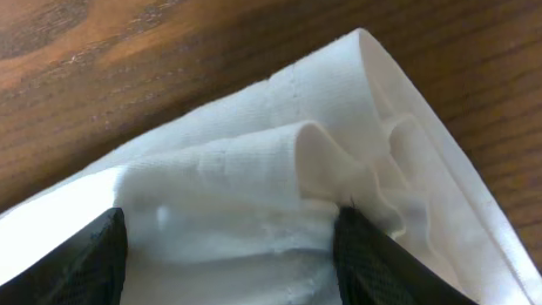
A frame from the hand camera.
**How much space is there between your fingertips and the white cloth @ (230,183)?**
1.5 cm

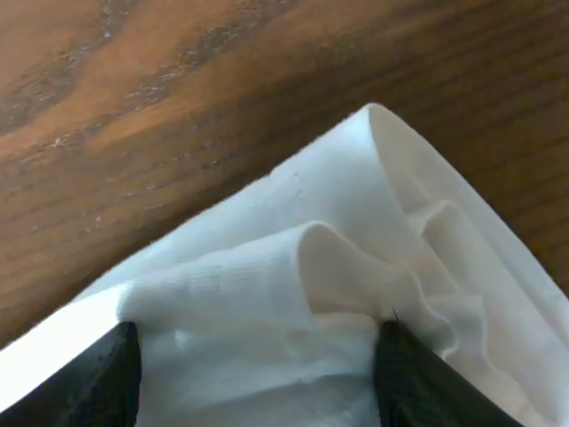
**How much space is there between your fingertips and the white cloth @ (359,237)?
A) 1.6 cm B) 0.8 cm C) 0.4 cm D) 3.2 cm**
D

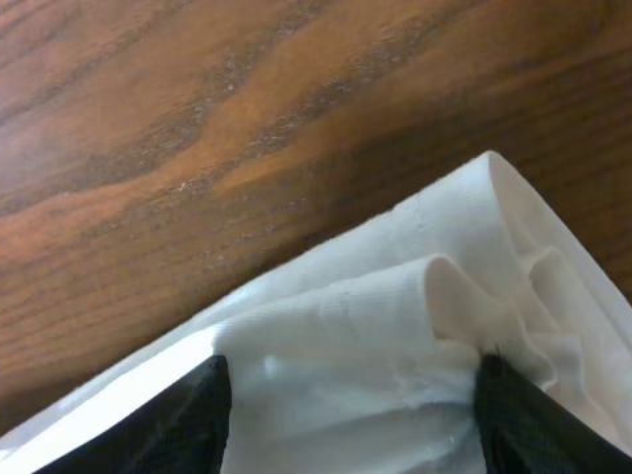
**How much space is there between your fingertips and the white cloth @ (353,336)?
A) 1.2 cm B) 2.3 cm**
A

